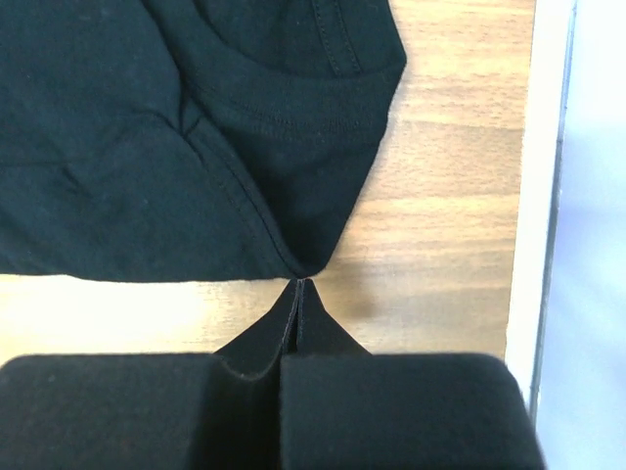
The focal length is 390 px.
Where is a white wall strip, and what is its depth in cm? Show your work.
Location: (543, 196)
Edge pixels: (519, 201), (551, 204)
Size in the image = √((551 - 519)² + (204 - 201)²) = 32 px
True size ≈ 1.4 cm
Depth = focal length × true size / size in the image = 390 × 1.4 / 32 = 17.1 cm
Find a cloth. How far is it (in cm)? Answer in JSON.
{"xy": [147, 147], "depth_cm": 15.0}
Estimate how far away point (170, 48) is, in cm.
14.5
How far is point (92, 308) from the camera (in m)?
0.18
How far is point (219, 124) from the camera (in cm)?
15.3
